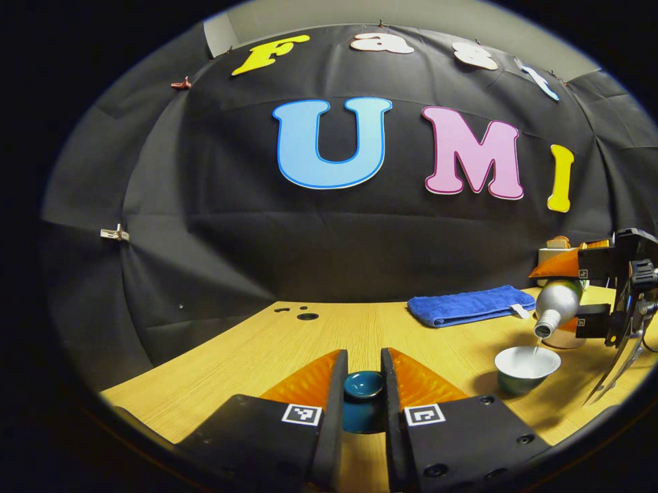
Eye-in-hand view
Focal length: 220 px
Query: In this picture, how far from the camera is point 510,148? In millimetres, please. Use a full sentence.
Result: From the viewpoint of this photo, point 510,148 is 466 mm away.
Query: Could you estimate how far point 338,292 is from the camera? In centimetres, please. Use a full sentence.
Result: Point 338,292 is at a depth of 65.1 cm.
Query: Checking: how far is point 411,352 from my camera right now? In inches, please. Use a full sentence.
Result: From where the picture was taken, point 411,352 is about 12.2 in away.
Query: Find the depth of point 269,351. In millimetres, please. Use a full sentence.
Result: Point 269,351 has a depth from the camera of 331 mm.
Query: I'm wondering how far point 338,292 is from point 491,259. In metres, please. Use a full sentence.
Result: The 3D distance between point 491,259 and point 338,292 comes to 0.520 m.
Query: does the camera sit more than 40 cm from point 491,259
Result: Yes.
